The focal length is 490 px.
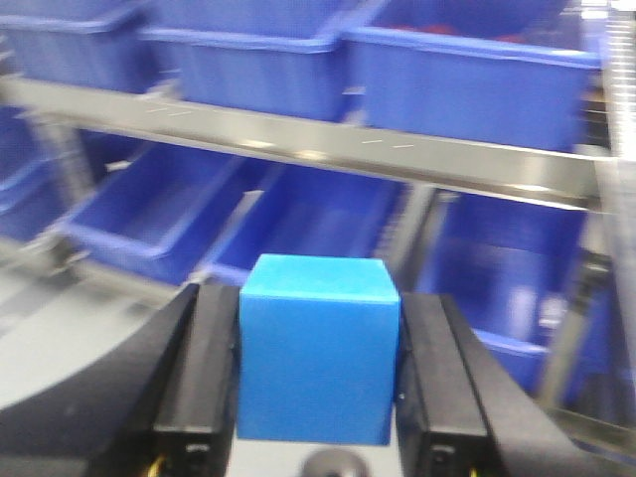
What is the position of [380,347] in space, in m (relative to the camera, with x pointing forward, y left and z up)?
(0.104, -0.015, -0.028)

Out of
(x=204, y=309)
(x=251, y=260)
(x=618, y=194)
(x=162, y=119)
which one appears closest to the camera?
(x=204, y=309)

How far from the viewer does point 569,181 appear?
0.747 metres

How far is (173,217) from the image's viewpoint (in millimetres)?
1542

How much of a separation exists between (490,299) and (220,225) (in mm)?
737

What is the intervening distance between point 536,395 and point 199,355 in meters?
0.979

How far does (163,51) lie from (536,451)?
984 millimetres

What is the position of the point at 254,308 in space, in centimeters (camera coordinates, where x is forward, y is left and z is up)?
(10.3, 1.1, -2.0)

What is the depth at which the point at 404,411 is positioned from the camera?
94 mm

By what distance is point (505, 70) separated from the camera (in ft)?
2.245

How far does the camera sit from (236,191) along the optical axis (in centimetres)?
144.0

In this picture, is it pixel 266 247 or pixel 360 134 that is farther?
pixel 266 247

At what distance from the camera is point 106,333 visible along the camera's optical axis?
4.789ft

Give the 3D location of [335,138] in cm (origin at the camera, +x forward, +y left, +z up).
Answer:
(87.3, -4.6, 13.6)

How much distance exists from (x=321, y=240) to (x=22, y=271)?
43.26 inches

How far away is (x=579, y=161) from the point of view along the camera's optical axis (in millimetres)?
712

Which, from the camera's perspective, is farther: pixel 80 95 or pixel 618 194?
pixel 80 95

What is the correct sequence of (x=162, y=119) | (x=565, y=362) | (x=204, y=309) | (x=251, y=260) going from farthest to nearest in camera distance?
1. (x=251, y=260)
2. (x=162, y=119)
3. (x=565, y=362)
4. (x=204, y=309)

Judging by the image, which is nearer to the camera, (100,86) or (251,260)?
(100,86)

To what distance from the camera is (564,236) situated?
1.076 m

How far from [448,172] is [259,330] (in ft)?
2.496

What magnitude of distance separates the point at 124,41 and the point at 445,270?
0.893 m

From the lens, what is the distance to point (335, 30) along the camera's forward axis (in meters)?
0.817
